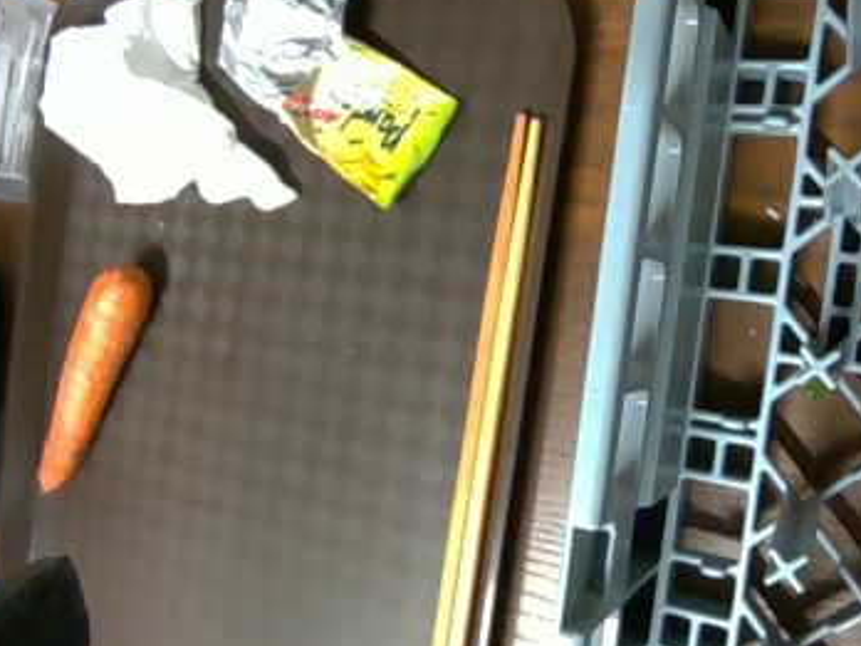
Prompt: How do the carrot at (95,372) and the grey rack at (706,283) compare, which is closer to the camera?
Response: The grey rack

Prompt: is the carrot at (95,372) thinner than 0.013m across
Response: Nope

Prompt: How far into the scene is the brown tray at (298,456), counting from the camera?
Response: Approximately 37.6cm

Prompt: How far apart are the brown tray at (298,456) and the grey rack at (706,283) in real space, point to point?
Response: Approximately 20.5cm

